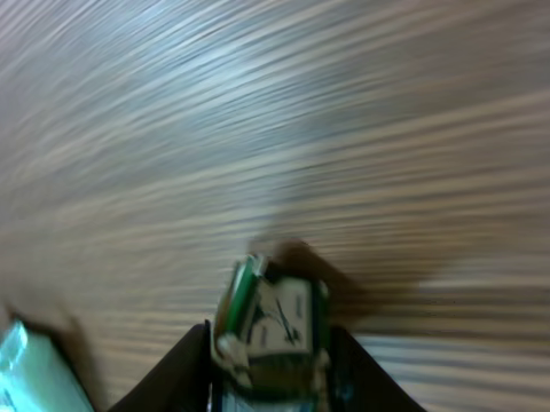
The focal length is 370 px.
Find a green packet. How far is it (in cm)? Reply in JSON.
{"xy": [270, 324], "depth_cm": 8.0}
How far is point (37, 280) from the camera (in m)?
0.177
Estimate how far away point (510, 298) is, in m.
0.078
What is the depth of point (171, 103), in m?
0.097
